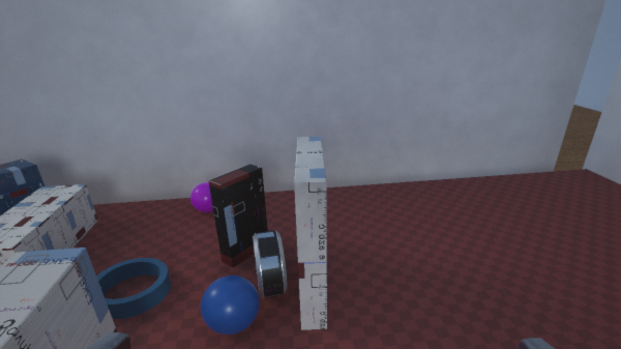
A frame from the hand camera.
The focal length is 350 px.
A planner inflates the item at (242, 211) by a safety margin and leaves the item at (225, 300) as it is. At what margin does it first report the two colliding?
8 cm.
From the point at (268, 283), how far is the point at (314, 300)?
7 cm.
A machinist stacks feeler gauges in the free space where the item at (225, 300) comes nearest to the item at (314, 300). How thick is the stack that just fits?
5 cm.
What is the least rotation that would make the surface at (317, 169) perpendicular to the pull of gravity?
0°.
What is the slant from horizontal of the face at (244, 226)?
90°.
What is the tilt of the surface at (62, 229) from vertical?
0°.
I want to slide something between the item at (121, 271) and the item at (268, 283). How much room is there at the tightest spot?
12 cm.
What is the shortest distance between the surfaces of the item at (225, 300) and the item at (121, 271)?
8 cm.
